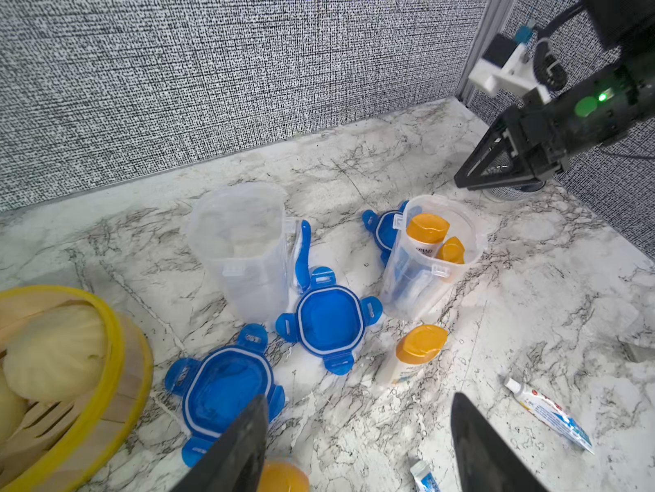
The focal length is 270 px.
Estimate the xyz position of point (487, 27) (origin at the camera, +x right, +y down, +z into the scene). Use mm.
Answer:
(353, -450, 578)

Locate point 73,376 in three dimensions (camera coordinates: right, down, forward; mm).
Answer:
(-205, 100, 244)

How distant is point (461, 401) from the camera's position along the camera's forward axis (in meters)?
0.08

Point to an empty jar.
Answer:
[245, 251]

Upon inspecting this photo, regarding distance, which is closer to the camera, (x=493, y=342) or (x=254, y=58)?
(x=493, y=342)

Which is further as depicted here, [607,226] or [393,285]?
[607,226]

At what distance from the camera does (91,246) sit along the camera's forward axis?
37.4 cm

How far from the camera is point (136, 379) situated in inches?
10.56

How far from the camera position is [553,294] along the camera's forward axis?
1.211ft

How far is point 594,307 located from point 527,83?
32.3cm

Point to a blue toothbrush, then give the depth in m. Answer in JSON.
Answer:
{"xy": [303, 251], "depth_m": 0.370}

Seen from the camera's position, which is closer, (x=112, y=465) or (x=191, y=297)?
(x=112, y=465)

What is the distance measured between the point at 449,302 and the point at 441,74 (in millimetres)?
530

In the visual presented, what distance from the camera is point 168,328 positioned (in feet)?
1.06

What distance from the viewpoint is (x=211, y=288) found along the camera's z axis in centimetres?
35.0

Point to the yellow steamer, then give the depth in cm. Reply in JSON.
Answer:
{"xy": [135, 370], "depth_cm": 26.8}

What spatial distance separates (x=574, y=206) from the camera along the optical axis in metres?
0.47

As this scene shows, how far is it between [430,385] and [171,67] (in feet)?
1.68

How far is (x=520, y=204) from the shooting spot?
1.516 ft

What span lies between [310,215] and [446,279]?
0.24 metres
